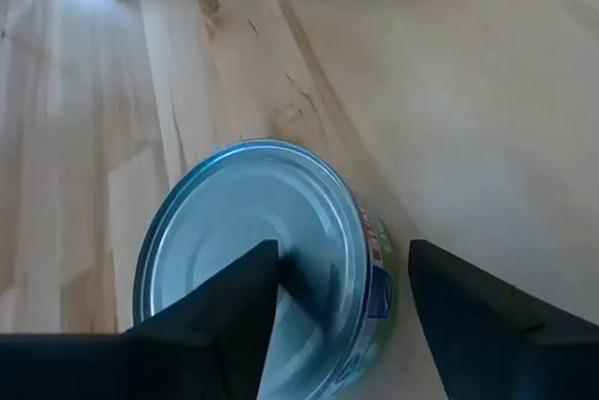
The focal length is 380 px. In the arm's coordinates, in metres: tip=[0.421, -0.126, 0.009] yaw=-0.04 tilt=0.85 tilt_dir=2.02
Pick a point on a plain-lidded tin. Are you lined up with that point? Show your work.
Plain-lidded tin: pixel (261, 194)
Where the gripper would land if lowered straight down: (349, 259)
Error right in the image ≈ -0.020 m
Error up in the image ≈ 0.018 m
Image right, in the arm's axes = (cos(yaw), sin(yaw)) = (cos(-0.04), sin(-0.04)) = (0.999, -0.040)
Image up, in the arm's axes = (-sin(yaw), cos(yaw)) = (0.040, 0.999)
Move = error right × image right + error up × image up = -0.020 × (0.999, -0.040) + 0.018 × (0.040, 0.999) = (-0.019, 0.019) m
New position = tip + move = (0.421, -0.126) + (-0.019, 0.019) = (0.402, -0.107) m
Distance to move = √((-0.019)² + 0.019²) = 0.027 m
Lined up (within 0.02 m)? 0.027 ≥ 0.02, so no
